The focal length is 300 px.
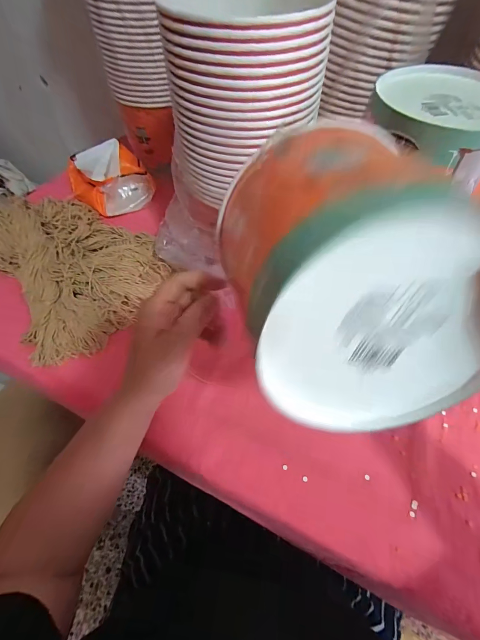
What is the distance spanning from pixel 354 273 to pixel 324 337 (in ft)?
0.119

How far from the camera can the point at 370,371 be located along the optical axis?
0.163m

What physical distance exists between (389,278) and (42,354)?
41.8 centimetres

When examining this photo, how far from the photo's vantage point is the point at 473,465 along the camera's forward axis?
1.116 ft

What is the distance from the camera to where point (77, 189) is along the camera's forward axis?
58.7cm

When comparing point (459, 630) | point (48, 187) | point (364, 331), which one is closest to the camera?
point (364, 331)

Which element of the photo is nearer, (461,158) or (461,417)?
(461,158)

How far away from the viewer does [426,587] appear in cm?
28.7

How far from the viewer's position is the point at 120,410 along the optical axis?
10.38 inches

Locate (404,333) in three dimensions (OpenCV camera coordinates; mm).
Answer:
(82, 7, 151)

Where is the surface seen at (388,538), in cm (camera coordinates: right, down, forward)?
(14.9, 21.9, 30.4)

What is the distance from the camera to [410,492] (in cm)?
32.7

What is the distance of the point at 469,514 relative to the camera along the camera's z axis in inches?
12.43

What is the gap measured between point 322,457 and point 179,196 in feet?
1.195

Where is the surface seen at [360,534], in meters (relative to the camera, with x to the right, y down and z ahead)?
(0.122, 0.217, 0.306)

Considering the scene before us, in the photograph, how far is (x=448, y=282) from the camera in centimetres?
13.4

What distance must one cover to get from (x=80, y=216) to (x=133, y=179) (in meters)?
0.119

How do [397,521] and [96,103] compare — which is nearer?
[397,521]

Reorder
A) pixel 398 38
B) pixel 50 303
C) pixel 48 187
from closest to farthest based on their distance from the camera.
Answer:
pixel 398 38 → pixel 50 303 → pixel 48 187

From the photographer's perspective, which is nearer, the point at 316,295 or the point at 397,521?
the point at 316,295

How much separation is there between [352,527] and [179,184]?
43.9 cm

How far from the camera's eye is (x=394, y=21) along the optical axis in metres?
0.313

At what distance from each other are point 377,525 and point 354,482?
4.2cm
